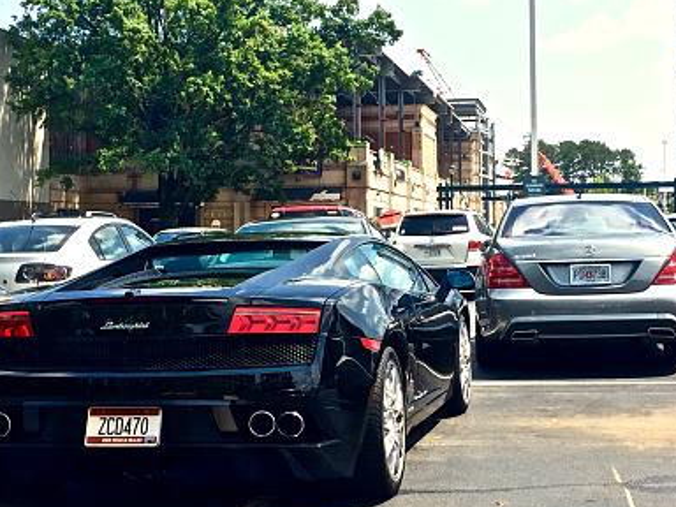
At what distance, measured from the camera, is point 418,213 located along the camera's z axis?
19953mm

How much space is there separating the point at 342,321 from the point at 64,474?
4.90 feet

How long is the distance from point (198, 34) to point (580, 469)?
31.4 m

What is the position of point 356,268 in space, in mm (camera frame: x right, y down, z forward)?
(103, 83, 6492)

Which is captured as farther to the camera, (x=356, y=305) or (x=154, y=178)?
(x=154, y=178)

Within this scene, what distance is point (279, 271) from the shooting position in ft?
18.9

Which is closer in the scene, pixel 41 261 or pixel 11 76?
pixel 41 261

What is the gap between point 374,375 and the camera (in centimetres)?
559

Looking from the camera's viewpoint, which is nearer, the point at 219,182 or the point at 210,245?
the point at 210,245

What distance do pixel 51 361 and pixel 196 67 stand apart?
31.7 metres

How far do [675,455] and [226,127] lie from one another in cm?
3364

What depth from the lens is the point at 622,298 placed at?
9.60m

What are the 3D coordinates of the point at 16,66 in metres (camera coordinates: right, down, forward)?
(-11.09, -6.47, 40.27)

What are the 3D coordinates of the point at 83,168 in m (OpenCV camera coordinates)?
(-9.06, -3.04, 41.53)

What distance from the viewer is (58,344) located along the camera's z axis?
5.39m

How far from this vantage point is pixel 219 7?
36.7 m

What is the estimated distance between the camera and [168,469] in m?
5.28

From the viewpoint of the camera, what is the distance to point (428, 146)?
7303cm

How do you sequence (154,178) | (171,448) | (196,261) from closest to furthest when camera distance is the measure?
1. (171,448)
2. (196,261)
3. (154,178)

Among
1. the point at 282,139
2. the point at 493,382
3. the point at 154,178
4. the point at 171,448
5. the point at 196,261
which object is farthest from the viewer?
the point at 154,178

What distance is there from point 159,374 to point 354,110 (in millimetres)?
55779

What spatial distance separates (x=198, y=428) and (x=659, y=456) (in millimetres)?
2885

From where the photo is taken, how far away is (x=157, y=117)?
127 feet
